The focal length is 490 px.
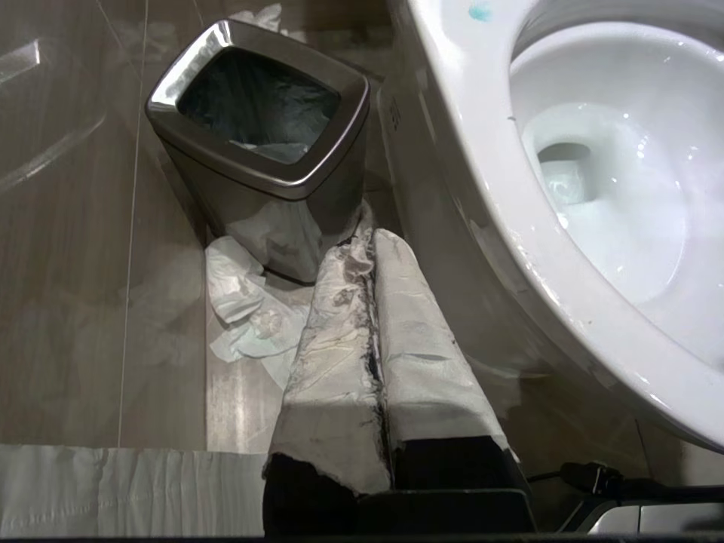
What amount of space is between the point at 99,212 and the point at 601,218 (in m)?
0.53

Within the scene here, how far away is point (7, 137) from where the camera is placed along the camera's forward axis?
0.32 metres

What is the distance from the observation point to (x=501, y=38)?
1.405ft

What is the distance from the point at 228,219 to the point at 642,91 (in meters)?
0.51

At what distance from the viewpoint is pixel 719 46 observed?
20.02 inches

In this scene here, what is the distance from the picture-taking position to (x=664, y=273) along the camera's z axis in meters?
0.51

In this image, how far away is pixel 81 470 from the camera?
7.41 inches

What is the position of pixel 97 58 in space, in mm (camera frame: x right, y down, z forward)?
(-269, -217, 481)

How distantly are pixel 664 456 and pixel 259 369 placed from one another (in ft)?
1.83

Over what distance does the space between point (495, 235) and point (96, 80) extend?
1.344 ft

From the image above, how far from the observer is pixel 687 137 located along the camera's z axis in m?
0.54

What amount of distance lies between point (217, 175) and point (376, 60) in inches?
21.94

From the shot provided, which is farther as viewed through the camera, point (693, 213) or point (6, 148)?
point (693, 213)

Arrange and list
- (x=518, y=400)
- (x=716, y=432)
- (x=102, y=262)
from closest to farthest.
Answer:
(x=716, y=432), (x=102, y=262), (x=518, y=400)

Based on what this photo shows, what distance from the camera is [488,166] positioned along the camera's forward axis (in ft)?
1.25

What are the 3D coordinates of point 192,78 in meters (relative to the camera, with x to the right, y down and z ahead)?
(-0.201, -0.229, 0.570)

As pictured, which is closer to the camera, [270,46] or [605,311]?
[605,311]

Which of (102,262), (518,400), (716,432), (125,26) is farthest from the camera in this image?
(518,400)

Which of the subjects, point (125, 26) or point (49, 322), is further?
point (125, 26)

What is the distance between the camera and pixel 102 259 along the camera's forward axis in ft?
1.48

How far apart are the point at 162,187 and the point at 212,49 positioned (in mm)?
185

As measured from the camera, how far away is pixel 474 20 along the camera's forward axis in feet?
1.42

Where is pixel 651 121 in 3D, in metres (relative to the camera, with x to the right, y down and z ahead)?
(0.310, -0.161, 0.561)
